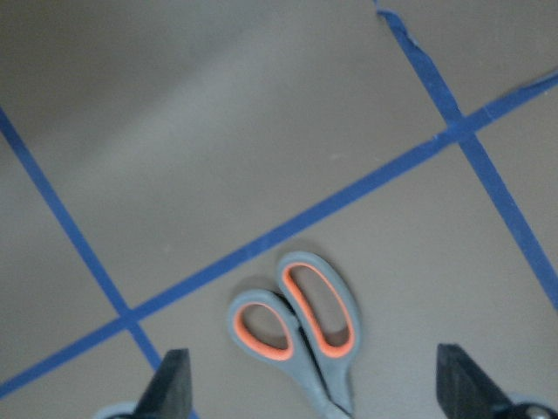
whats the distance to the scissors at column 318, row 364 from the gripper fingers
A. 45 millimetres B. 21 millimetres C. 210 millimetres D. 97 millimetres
D. 97 millimetres
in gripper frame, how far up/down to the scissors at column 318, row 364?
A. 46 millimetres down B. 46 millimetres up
A. 46 millimetres down
